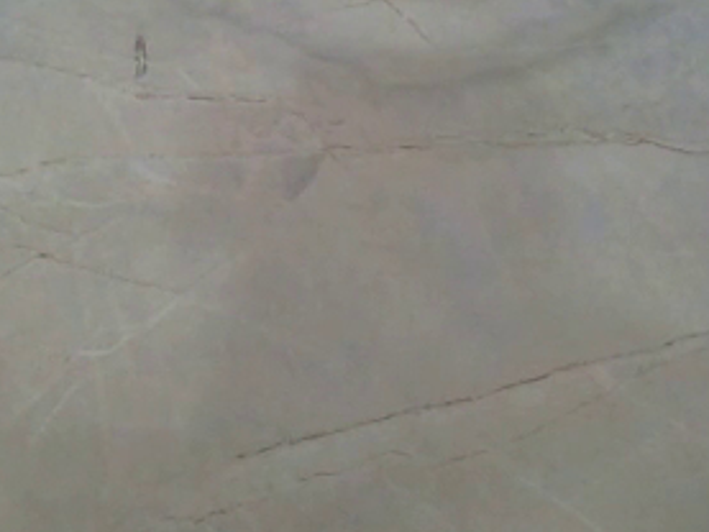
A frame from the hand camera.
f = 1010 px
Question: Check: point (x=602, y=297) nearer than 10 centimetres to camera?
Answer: no

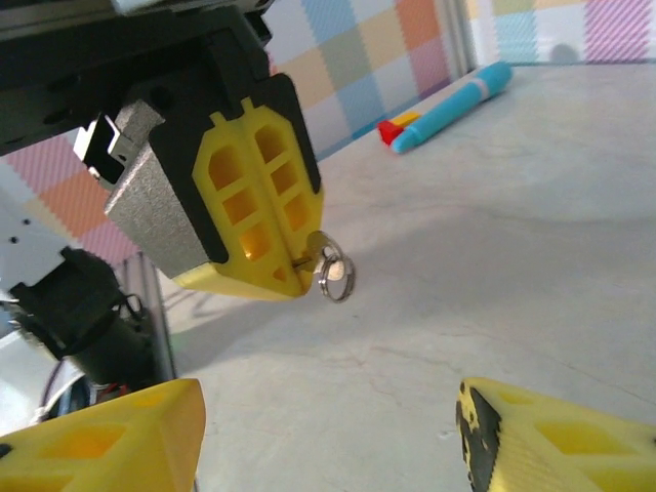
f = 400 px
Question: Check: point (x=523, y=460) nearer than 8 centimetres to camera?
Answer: yes

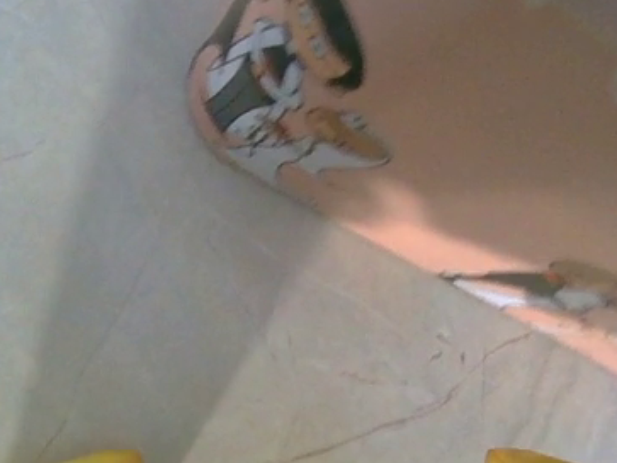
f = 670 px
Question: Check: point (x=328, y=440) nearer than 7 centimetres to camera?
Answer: no

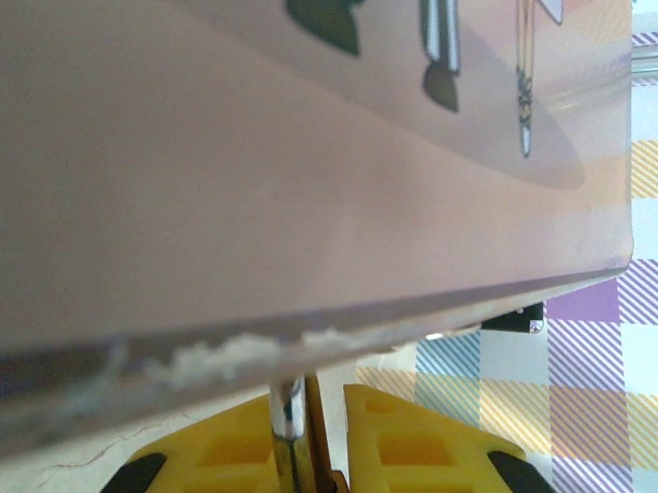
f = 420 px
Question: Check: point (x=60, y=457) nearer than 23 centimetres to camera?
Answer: yes

